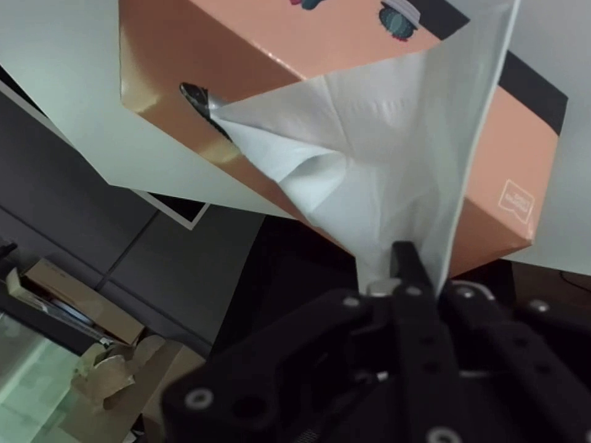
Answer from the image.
Q1. Could you estimate how far the tissue located at <383, 135> is from the camera?
A1. About 18.3 cm

Q2. What's the spatial distance between the tissue located at <383, 135> and the spot at pixel <436, 248>?
A2. About 5.8 cm

Q3. please estimate depth for the spot at pixel <401, 379>
A3. About 8.4 cm

